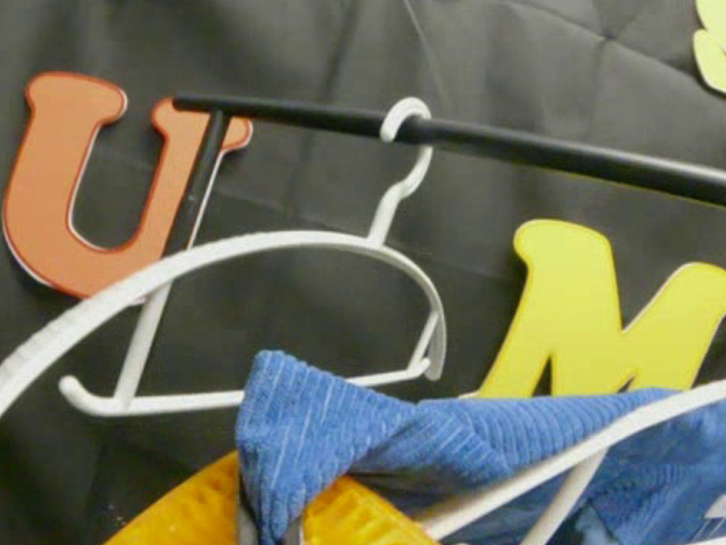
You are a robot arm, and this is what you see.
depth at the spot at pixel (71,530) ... 23.6 inches
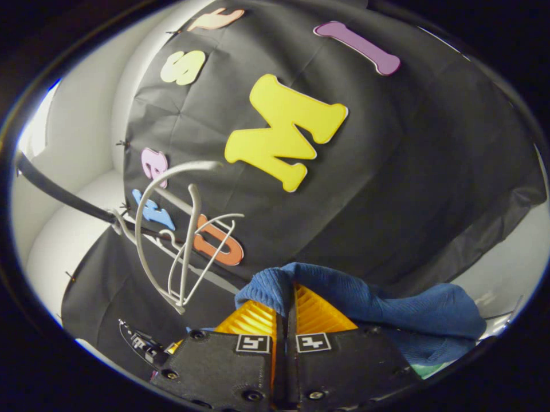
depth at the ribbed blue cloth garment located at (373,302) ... 4.7 inches
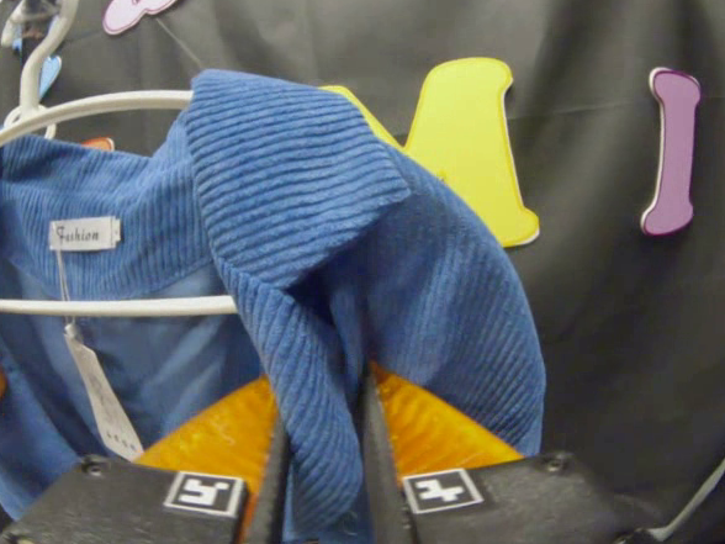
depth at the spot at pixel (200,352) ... 6.2 inches
